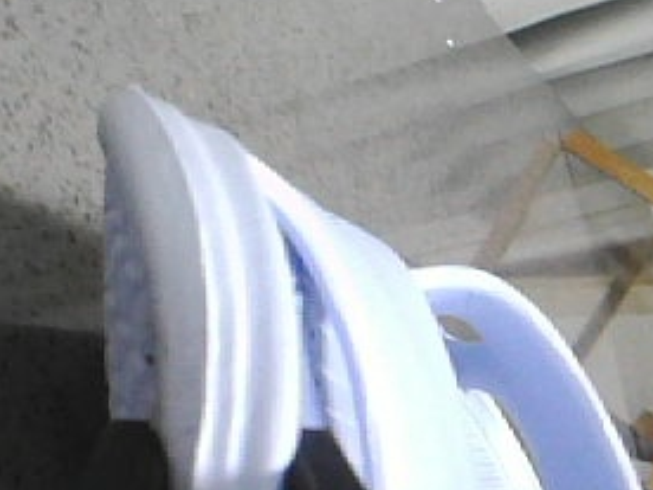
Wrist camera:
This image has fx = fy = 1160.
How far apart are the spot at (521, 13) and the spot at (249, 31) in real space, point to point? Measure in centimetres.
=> My estimate is 49.4 centimetres.
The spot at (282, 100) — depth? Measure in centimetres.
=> Depth: 44.1 centimetres.
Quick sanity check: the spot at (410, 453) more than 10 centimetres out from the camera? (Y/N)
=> Y
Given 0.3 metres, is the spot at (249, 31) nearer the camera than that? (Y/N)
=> N
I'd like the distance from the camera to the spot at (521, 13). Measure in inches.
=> The depth is 34.7 inches.
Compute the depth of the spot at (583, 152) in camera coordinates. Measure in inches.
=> The spot at (583, 152) sits about 39.6 inches away.
